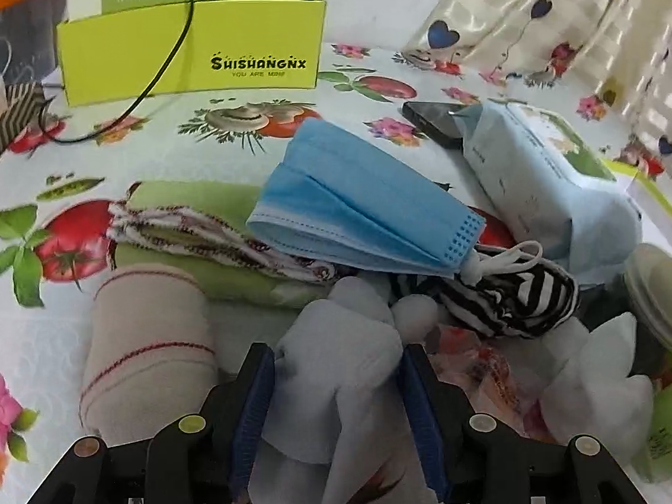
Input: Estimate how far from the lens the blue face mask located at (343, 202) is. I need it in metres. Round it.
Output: about 0.13 m
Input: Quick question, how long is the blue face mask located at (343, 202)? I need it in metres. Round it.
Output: about 0.08 m
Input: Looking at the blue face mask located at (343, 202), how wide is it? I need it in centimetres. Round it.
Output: about 4 cm
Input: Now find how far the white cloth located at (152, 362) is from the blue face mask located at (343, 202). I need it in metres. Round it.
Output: about 0.08 m
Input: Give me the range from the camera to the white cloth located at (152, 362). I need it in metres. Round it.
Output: about 0.10 m
